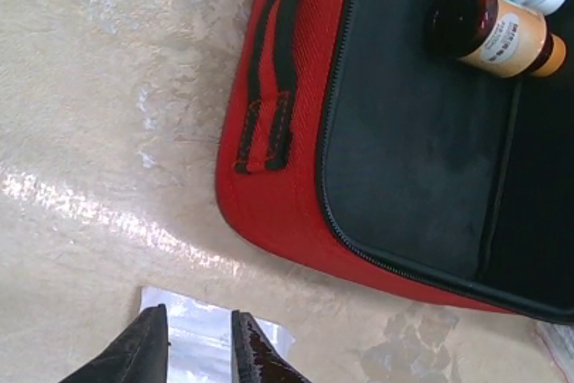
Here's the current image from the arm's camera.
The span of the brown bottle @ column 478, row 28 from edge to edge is 4.1 centimetres.
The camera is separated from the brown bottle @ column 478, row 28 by 31.5 centimetres.
